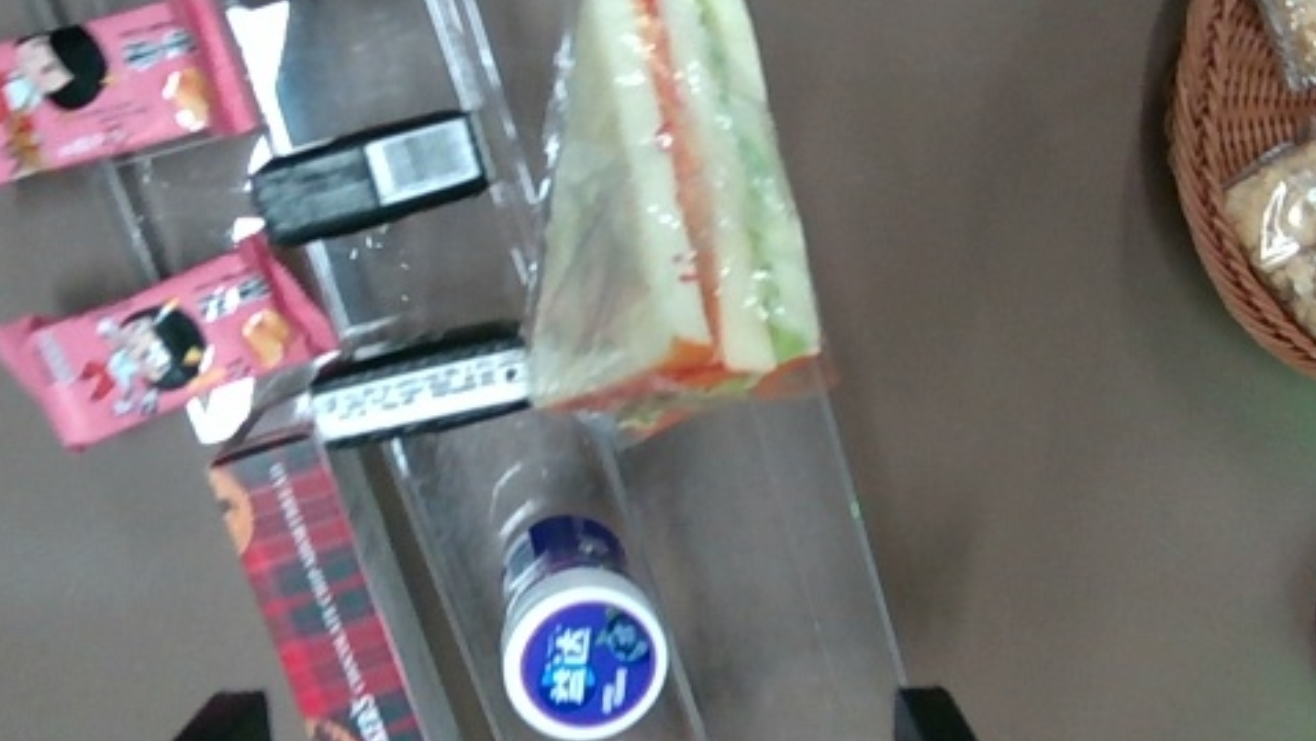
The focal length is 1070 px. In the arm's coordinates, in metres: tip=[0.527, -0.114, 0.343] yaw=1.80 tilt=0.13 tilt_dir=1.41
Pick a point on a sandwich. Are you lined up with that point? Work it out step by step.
Sandwich: at (675, 290)
Spot straight below the gripper: (559, 409)
Gap right in the image ≈ 0.027 m
Gap up in the image ≈ 0.046 m
Image right, in the arm's axes = (cos(yaw), sin(yaw)) = (cos(1.80), sin(1.80)) = (-0.227, 0.974)
Image up, in the arm's axes = (-sin(yaw), cos(yaw)) = (-0.974, -0.227)
Move = gap right * image right + gap up * image up = 0.027 * (-0.227, 0.974) + 0.046 * (-0.974, -0.227) = (-0.051, 0.016) m
New position = tip + move = (0.527, -0.114) + (-0.051, 0.016) = (0.476, -0.098) m
Distance to move = sqrt((-0.051)^2 + 0.016^2) = 0.053 m
Lined up (within 0.02 m)? 0.053 >= 0.02, so no
